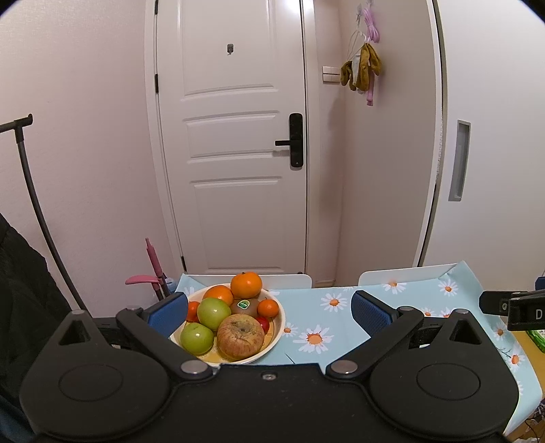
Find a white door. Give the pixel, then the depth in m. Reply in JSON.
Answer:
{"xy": [235, 153], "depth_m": 1.258}

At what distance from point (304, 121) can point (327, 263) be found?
0.852 meters

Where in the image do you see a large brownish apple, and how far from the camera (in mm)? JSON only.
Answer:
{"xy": [240, 336], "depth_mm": 344}

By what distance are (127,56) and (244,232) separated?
1.165 metres

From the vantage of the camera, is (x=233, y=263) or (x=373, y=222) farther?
(x=233, y=263)

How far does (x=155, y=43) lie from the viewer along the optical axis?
961 millimetres

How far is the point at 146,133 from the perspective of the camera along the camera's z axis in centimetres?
115.2

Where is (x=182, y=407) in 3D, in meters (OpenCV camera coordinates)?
(-0.020, 0.039, 0.045)

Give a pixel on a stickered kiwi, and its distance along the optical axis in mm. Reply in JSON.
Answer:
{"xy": [245, 307], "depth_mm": 429}

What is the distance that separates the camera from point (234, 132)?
1209mm

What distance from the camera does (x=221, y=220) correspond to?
1.425 m

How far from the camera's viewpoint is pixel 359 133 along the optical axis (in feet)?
3.136

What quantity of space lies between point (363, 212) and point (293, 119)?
0.567 metres

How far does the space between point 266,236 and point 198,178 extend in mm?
507

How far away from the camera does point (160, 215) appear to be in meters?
1.361

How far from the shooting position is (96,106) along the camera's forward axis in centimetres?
70.9

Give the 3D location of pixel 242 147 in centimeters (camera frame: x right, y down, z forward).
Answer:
(-14.2, -45.1, 124.2)

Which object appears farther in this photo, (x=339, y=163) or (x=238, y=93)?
(x=339, y=163)

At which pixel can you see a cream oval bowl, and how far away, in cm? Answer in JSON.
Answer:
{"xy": [276, 327], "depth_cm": 41.7}

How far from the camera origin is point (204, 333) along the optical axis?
1.198 feet

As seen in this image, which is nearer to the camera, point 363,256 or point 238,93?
point 363,256
